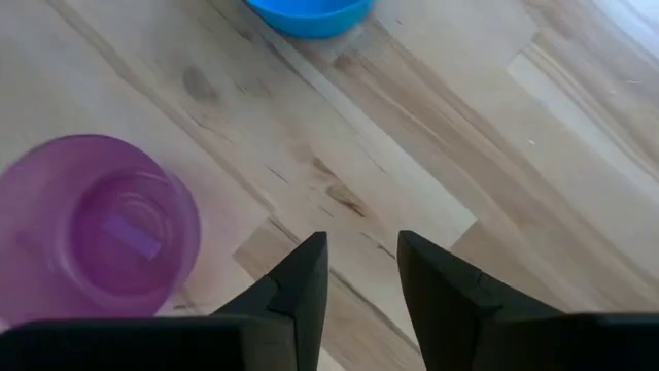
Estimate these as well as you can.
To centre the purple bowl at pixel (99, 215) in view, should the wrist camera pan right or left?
left
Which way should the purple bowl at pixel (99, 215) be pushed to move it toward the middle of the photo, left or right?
right
